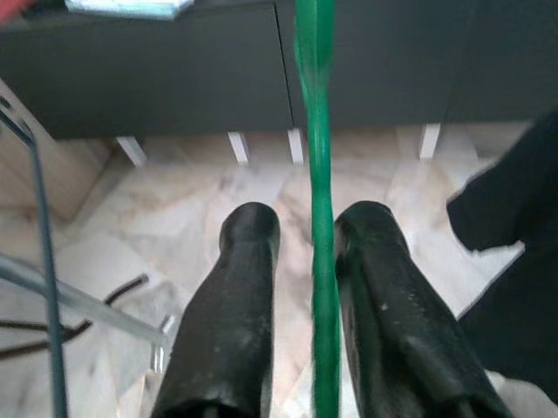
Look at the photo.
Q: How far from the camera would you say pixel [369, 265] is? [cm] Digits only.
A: 7.5
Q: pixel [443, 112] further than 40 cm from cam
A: yes
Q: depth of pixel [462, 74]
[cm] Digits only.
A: 74.6
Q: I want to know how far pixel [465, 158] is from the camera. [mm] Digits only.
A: 1017
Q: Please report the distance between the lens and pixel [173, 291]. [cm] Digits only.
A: 92.7
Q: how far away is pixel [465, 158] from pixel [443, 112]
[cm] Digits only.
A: 25.6
